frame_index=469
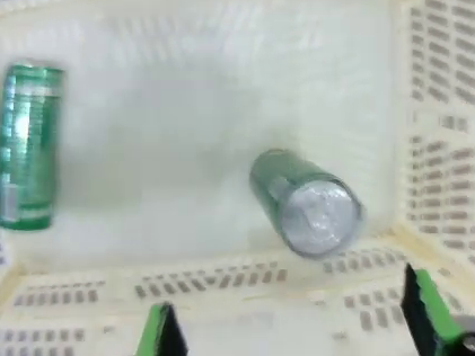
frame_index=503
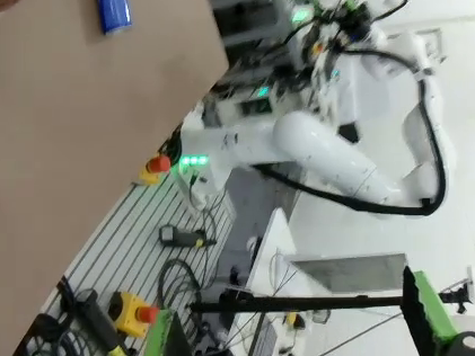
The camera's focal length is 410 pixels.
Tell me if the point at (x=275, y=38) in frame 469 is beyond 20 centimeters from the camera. yep
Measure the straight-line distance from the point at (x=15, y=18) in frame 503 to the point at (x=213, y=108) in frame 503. 282.9 centimeters
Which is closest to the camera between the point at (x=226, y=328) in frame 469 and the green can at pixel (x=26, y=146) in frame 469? the point at (x=226, y=328) in frame 469
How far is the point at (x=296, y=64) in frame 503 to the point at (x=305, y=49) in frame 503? 16.3 centimeters
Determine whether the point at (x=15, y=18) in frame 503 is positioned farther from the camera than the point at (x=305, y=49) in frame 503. nope
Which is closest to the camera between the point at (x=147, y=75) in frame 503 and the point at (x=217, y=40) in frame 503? the point at (x=147, y=75) in frame 503
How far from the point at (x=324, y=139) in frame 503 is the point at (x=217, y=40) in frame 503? 43.5 centimeters
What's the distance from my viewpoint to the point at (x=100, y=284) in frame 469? 32.2 centimeters
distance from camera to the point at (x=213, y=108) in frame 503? 329.4 centimeters
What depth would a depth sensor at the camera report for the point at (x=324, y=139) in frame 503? 91.9 centimeters
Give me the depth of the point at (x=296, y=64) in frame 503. 273.7 centimeters
